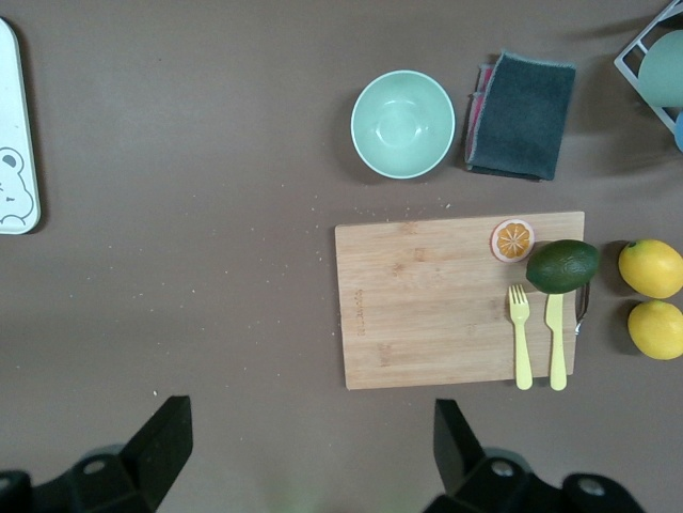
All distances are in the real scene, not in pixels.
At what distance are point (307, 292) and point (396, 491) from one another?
356 millimetres

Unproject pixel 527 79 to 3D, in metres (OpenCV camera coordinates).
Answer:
(0.222, -0.216, 0.496)

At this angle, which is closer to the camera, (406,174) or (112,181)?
(406,174)

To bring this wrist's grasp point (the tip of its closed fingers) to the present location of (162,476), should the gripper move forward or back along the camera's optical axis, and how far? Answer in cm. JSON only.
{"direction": "back", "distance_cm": 3.8}

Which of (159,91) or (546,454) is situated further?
(546,454)

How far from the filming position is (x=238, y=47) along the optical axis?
50.2 cm

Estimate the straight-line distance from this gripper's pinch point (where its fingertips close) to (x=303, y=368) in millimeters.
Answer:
450

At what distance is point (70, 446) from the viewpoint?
2.072ft

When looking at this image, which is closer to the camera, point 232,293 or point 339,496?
point 232,293

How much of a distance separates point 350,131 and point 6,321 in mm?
553

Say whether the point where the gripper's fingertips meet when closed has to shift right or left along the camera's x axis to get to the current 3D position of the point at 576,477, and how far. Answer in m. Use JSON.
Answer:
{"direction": "right", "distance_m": 0.068}

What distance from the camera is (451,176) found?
21.18 inches

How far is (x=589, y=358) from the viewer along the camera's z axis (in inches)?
23.48

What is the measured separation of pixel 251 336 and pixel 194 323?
82mm

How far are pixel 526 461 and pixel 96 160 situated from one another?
2.481 ft

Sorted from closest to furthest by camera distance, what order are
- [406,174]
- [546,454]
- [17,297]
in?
[406,174] → [17,297] → [546,454]

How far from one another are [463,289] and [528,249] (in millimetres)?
98

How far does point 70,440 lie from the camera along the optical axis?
62.9 centimetres

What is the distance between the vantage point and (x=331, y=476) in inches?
25.31

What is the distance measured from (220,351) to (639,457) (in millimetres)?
662

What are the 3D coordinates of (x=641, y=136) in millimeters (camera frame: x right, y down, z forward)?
(383, -157, 526)

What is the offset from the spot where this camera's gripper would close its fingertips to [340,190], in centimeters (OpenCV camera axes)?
(0.7, -14.8, 37.8)

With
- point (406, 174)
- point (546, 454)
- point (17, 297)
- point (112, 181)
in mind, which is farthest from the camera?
point (546, 454)

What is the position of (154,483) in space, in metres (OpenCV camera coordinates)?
(-0.056, 0.066, 0.120)

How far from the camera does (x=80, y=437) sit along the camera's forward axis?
0.628 meters

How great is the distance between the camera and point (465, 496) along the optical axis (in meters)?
0.092

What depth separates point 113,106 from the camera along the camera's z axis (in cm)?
51.7
